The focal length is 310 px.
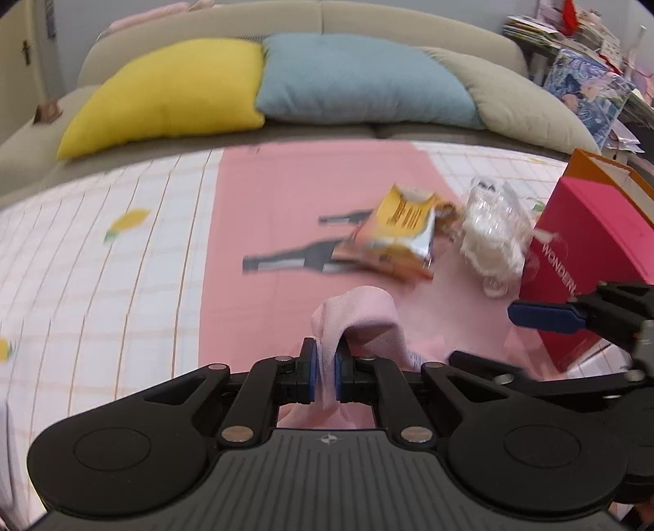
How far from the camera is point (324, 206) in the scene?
1.055ft

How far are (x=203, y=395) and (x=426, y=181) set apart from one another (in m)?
0.37

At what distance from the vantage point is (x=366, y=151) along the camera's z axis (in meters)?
0.41

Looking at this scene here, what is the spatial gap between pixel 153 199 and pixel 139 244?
82 millimetres

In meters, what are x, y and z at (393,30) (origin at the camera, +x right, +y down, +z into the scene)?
(0.248, -0.928, 0.869)

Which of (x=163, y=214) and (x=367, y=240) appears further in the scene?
(x=163, y=214)

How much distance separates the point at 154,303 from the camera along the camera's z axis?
228mm

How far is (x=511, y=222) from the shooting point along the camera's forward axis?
22.7 cm

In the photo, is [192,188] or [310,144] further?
[310,144]

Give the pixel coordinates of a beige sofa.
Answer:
[408, 16]

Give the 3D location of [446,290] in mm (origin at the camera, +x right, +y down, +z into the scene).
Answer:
(103, 15, 253)

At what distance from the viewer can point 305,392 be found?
0.314ft

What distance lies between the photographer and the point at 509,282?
0.21 metres

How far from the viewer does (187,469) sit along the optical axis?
4.5 cm

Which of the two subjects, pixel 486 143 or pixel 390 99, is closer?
pixel 390 99

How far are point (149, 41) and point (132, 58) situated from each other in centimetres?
8.9

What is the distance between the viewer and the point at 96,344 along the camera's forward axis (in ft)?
0.64

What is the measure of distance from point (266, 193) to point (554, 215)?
292 mm
